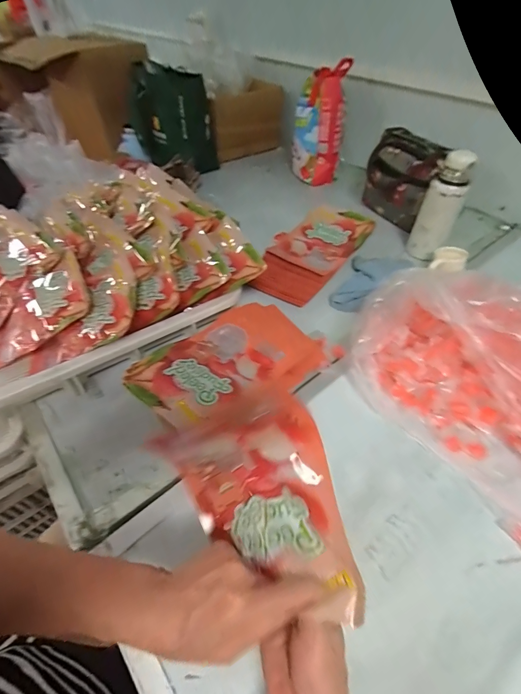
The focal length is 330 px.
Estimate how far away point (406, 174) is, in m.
0.800
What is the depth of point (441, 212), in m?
0.676
